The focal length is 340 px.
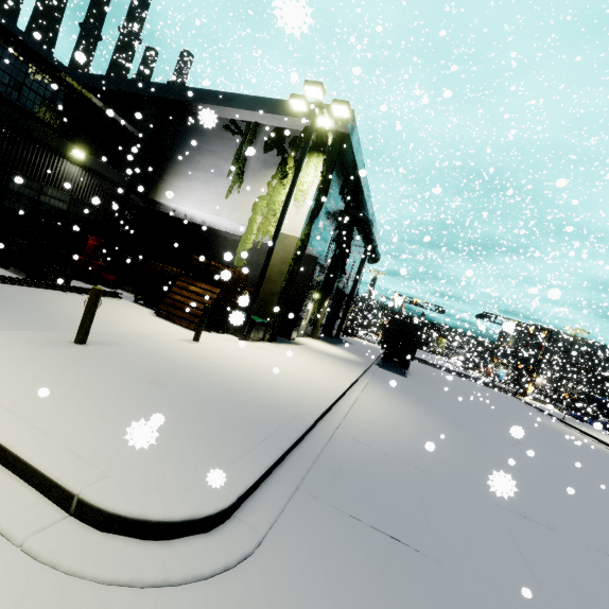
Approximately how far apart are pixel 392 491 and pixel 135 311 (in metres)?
11.0

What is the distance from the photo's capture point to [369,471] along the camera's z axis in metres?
6.07

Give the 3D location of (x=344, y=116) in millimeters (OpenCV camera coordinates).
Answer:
(1532, -7394, 13441)

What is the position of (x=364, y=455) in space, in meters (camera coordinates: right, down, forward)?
(1.17, 2.97, 6.72)

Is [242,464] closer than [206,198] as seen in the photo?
Yes

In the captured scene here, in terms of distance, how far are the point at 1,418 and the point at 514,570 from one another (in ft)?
21.2

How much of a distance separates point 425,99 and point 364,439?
25.4 feet

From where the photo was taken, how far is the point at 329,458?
236 inches

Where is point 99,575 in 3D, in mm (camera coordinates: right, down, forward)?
(-1517, 1998, 2430)

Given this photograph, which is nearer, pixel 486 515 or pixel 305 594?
pixel 305 594

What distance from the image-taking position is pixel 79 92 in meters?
13.6

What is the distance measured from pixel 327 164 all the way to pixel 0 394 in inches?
561

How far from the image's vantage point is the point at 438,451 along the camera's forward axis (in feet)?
28.8

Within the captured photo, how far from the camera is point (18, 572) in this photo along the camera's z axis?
2285mm

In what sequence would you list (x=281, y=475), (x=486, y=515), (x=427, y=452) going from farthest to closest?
(x=427, y=452) > (x=486, y=515) > (x=281, y=475)

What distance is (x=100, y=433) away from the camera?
150 inches

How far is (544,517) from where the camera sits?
22.6ft

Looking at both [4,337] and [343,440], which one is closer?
[4,337]

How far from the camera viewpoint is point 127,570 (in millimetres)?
2530

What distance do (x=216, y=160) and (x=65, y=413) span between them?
15.9 metres

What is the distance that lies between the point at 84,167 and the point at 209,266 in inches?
296

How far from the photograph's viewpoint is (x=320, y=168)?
15.2 meters

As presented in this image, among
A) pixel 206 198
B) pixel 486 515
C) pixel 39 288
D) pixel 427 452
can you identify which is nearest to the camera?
pixel 486 515
